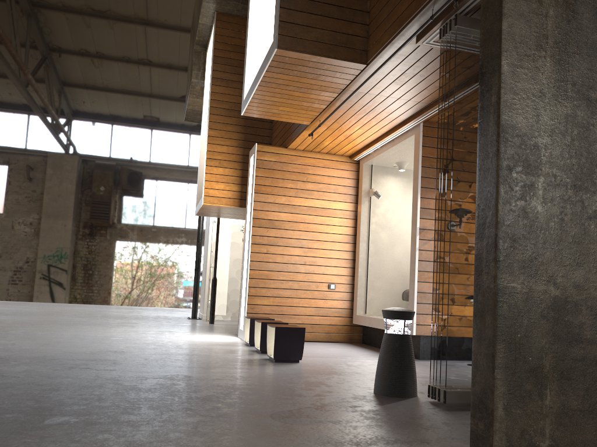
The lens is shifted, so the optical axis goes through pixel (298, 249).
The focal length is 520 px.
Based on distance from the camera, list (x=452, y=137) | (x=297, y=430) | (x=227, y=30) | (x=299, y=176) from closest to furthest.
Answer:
(x=297, y=430) < (x=452, y=137) < (x=299, y=176) < (x=227, y=30)

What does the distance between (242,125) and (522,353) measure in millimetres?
7975

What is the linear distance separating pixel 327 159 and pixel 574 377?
670 cm

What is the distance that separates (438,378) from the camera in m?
3.91

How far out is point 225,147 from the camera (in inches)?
362

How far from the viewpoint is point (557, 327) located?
6.82 feet

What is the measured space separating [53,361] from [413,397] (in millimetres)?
3317

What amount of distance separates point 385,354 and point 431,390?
0.45 meters

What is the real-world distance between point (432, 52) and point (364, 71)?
2.47 ft

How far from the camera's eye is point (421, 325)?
6.44 m

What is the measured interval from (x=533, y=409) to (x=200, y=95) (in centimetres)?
1091

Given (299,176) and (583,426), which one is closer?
(583,426)

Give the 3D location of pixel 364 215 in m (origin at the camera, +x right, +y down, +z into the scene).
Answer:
(1.07, -0.55, 8.35)

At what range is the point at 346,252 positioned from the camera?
8.42 m

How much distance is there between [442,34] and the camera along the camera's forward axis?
4.17m

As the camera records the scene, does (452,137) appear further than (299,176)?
No

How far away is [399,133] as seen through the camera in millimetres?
7009

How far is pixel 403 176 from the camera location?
28.2 feet

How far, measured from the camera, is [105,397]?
11.4ft

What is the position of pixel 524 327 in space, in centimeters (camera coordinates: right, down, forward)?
(89, 31, 203)

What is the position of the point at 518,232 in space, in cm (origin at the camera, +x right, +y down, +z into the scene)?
(87, -7, 206)

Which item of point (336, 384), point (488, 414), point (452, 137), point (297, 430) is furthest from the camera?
point (336, 384)

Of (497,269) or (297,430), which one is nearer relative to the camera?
(497,269)
